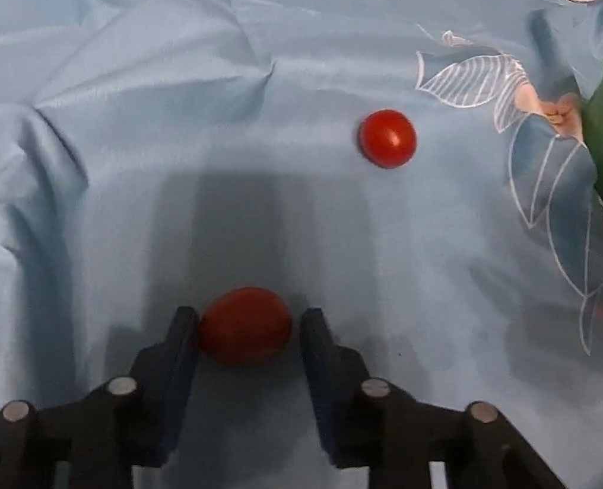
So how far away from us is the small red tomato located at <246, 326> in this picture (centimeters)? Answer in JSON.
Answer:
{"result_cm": 10.8}
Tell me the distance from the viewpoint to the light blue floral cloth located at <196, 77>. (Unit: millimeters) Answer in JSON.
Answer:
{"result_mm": 137}
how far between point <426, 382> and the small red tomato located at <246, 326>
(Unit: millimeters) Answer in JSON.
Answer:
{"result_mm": 76}
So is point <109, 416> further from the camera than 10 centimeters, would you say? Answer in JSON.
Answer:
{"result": false}
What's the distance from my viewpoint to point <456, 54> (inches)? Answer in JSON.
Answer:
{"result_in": 7.5}
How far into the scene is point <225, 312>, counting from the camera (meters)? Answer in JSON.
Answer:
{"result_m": 0.110}
